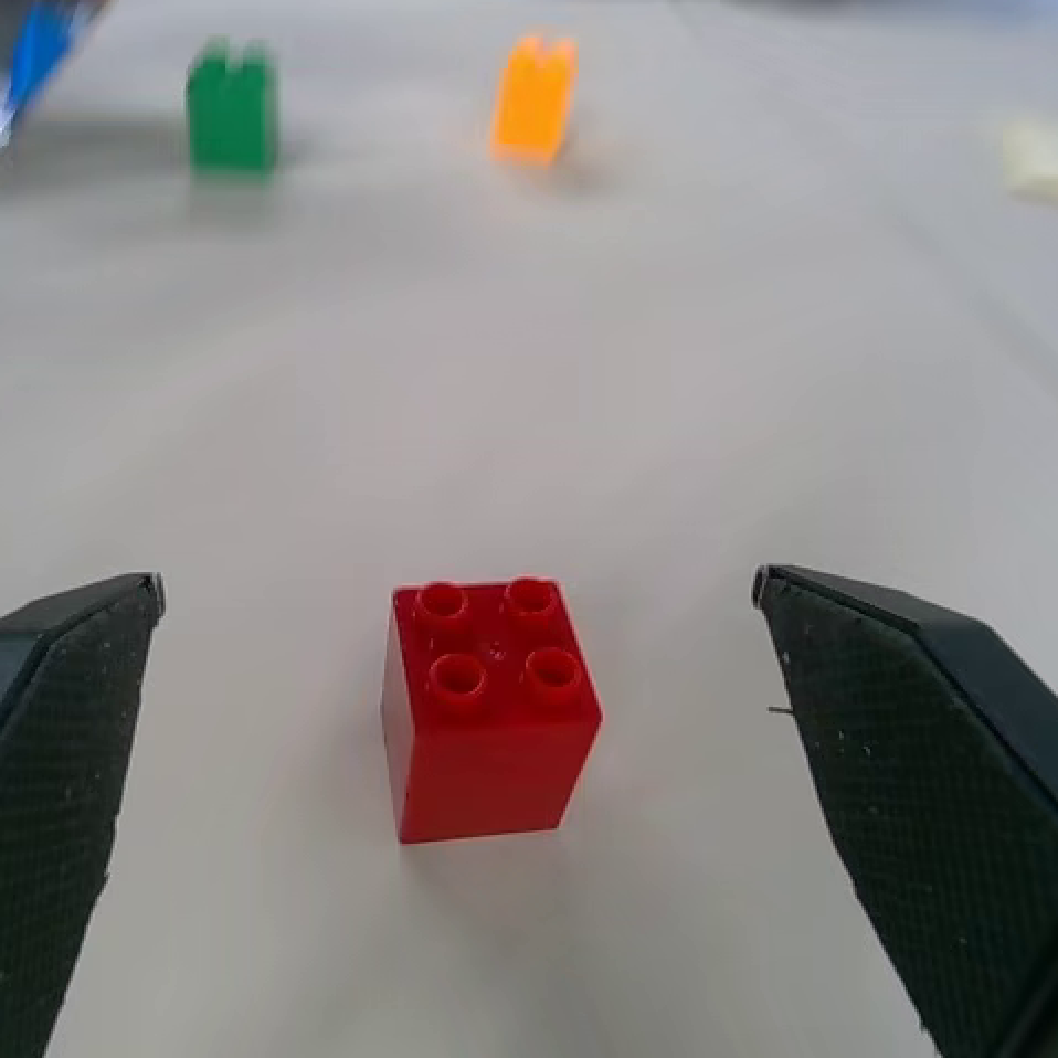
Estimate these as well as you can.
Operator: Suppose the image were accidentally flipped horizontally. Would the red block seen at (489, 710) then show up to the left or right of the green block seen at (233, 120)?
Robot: Left
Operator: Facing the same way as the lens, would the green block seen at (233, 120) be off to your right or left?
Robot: Left
